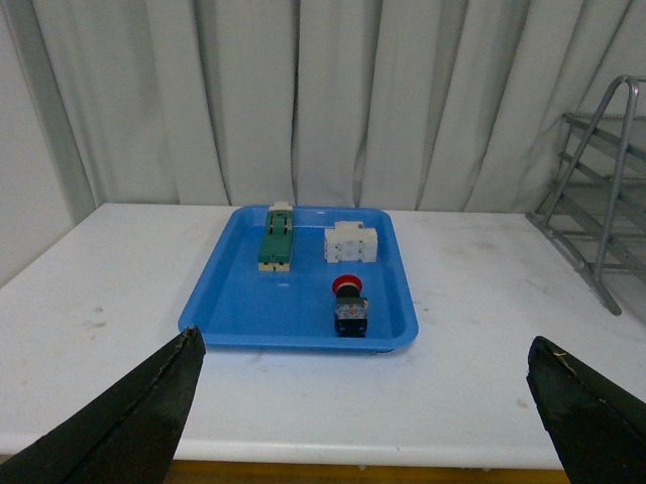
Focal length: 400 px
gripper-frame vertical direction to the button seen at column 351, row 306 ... down
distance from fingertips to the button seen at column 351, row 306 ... 36.2 centimetres
